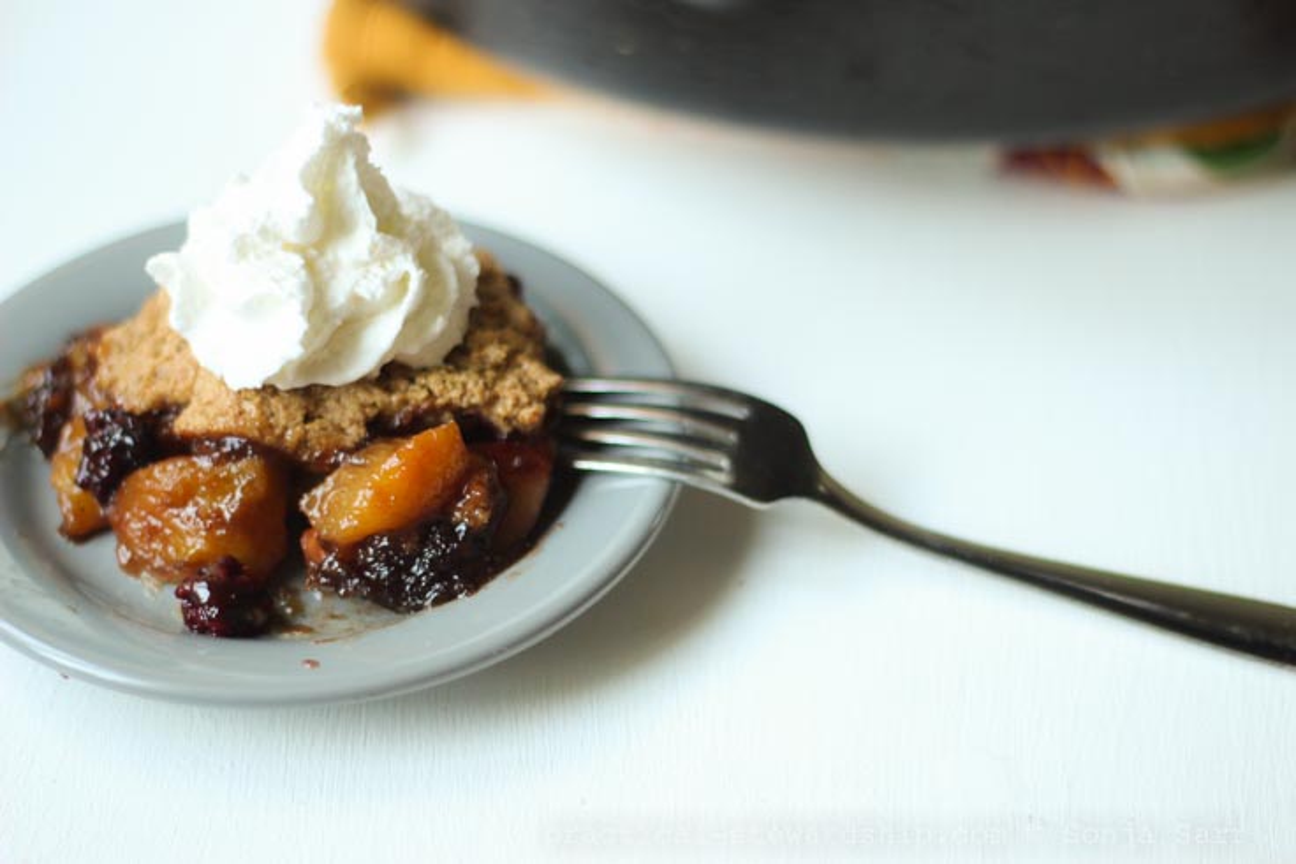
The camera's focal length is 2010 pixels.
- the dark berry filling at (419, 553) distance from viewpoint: 16 in
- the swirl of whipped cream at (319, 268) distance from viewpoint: 17 in
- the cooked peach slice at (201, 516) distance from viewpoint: 16 in
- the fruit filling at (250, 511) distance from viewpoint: 16 in
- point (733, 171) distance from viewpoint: 22 in
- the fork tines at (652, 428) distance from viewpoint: 17 in
